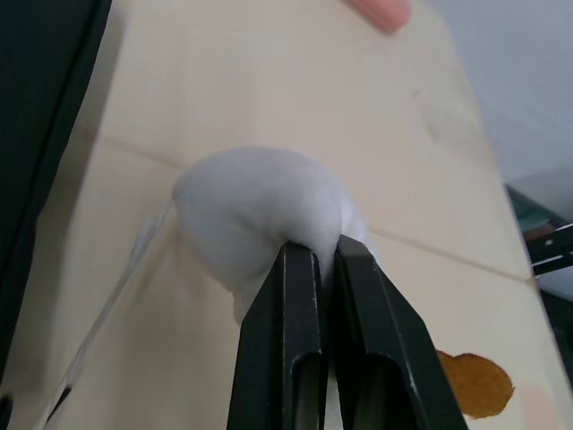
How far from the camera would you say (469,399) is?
3.13 inches

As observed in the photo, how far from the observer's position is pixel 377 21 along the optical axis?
39.0cm

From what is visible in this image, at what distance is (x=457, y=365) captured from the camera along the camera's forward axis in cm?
8.2

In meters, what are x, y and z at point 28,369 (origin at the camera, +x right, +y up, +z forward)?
(-0.080, -0.048, 0.108)

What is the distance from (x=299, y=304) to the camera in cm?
6.4

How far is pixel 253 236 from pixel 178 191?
0.044m

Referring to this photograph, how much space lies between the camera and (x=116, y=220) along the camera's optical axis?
14.7cm

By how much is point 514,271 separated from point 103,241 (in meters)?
0.310

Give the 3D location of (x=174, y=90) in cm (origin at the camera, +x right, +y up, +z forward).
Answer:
(-6.4, 7.0, 19.8)

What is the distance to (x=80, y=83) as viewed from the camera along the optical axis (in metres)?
0.146

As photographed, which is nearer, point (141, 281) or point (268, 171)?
point (268, 171)

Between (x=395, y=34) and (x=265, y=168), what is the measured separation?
38.8 cm

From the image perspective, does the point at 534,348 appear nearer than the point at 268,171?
No

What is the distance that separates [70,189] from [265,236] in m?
0.100

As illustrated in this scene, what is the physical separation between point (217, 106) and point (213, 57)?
4.1cm

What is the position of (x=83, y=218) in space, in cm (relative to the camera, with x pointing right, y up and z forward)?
(-8.1, -0.2, 14.0)

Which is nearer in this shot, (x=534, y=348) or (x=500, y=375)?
(x=500, y=375)

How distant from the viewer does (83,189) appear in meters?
0.146

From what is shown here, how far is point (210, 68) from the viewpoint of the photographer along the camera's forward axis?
22.1 cm

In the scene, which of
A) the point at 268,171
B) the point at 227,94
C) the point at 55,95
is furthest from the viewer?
the point at 227,94

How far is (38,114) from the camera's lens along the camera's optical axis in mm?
122

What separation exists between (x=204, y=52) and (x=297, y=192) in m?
0.177

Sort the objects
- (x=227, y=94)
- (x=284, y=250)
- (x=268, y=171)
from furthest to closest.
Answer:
(x=227, y=94), (x=268, y=171), (x=284, y=250)
